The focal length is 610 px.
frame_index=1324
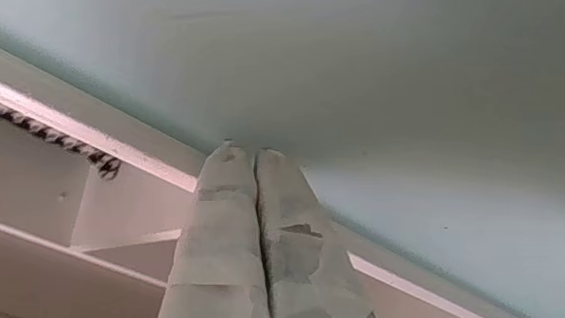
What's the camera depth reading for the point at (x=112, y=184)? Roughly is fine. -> 0.62 meters.
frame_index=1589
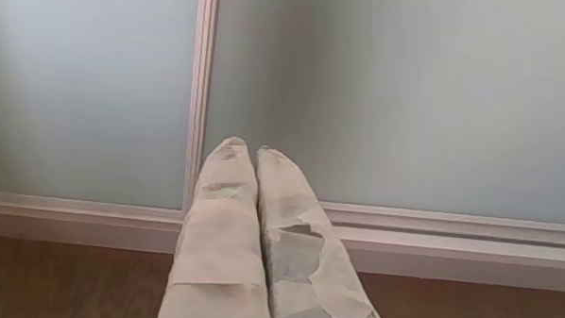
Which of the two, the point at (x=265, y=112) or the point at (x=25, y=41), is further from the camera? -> The point at (x=265, y=112).
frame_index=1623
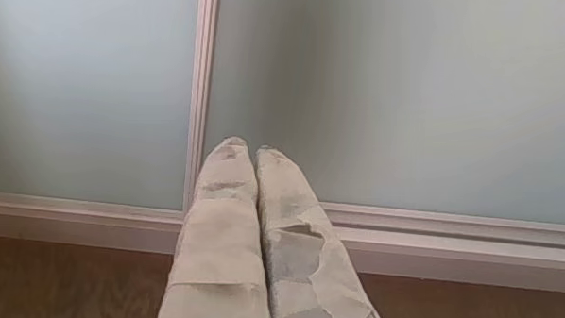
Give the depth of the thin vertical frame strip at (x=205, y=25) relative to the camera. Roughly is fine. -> 0.62 meters.
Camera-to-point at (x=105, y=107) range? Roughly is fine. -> 0.68 meters.
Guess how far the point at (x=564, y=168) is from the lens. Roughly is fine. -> 0.78 meters.
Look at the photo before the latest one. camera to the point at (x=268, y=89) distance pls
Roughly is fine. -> 0.69 meters.
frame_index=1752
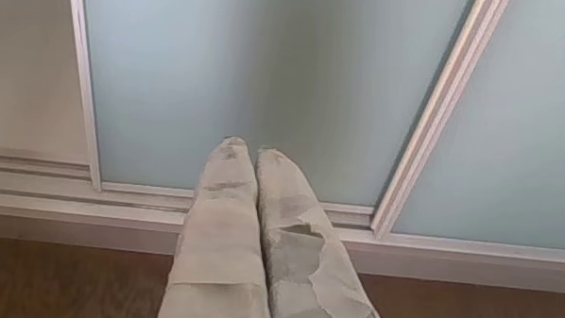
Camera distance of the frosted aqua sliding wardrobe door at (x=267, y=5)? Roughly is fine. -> 0.61 meters.
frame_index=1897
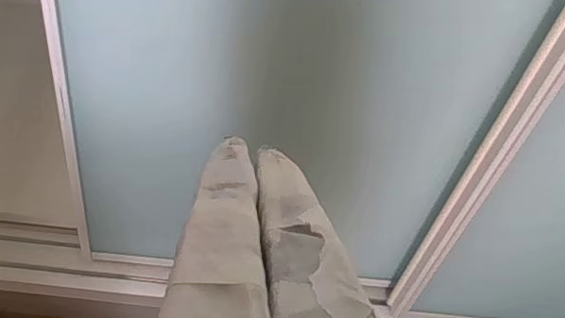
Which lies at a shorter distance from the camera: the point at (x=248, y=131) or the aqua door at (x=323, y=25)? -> The aqua door at (x=323, y=25).
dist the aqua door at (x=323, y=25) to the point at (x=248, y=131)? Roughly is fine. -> 0.13 meters.
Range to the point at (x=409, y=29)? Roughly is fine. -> 0.49 meters.
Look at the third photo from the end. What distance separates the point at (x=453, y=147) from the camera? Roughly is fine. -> 0.74 meters.
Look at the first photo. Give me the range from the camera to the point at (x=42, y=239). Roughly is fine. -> 0.64 meters.
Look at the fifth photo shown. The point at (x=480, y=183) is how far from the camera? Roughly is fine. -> 0.57 meters.
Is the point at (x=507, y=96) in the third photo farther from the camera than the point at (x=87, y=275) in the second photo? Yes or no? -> No.
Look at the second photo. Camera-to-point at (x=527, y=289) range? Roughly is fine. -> 0.94 meters.
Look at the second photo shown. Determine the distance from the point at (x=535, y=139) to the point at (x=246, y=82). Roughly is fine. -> 0.34 meters.
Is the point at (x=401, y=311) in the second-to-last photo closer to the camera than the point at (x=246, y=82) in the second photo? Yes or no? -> No.
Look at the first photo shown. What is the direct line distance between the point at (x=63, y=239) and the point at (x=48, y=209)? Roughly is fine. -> 0.04 meters.
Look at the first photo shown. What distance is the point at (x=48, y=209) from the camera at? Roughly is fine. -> 0.64 meters.
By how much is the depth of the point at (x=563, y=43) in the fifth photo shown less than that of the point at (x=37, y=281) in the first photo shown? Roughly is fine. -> 0.20 meters.
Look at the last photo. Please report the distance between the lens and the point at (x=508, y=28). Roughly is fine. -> 0.48 meters.
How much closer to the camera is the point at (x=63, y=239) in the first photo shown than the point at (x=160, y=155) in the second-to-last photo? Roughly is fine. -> 0.12 meters.
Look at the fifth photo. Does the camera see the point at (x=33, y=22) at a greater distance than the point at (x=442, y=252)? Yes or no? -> Yes.
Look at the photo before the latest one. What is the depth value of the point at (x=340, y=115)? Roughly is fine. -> 0.72 meters.
